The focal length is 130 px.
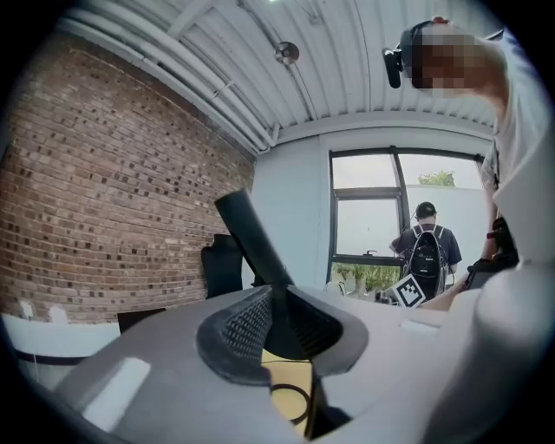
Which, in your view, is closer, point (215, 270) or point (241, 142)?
point (215, 270)

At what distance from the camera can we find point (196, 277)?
1.196 metres

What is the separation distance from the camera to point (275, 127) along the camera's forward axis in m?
1.712

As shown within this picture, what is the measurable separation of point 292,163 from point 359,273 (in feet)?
5.644

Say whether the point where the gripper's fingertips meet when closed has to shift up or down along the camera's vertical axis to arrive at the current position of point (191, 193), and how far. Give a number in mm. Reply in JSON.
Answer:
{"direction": "up", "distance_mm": 339}

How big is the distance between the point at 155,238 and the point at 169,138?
3.005 feet

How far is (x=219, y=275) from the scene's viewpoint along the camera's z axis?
1.188 m

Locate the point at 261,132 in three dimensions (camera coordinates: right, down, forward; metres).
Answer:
(-0.180, -1.131, 1.441)

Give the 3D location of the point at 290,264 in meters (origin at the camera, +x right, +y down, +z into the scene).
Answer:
(0.170, 0.511, 1.518)

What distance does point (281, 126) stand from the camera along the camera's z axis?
176.8 centimetres

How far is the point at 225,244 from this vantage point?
133.7 centimetres

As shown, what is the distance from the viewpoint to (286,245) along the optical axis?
5.210 ft

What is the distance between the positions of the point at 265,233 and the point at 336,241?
1624 millimetres

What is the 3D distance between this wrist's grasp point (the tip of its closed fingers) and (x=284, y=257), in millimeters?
1515

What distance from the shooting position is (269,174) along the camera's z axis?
1923 millimetres

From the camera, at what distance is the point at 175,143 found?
0.951m

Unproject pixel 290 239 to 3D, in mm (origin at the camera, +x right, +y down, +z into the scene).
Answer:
(184, 213, 1578)

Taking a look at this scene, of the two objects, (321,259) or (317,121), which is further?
(317,121)

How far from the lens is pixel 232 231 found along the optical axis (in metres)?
0.141

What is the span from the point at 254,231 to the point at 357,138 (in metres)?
2.041

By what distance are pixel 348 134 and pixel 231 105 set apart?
59.74 inches

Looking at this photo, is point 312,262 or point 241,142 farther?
point 241,142

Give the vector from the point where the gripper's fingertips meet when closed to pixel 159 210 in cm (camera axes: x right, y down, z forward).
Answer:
(-99.9, -15.7, 78.2)

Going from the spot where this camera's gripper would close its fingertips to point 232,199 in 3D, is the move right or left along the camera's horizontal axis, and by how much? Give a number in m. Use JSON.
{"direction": "left", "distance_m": 0.053}

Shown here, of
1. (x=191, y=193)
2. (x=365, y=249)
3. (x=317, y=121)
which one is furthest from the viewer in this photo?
(x=317, y=121)

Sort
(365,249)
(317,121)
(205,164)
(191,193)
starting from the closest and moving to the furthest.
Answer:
1. (191,193)
2. (205,164)
3. (365,249)
4. (317,121)

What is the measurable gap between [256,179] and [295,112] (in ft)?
3.789
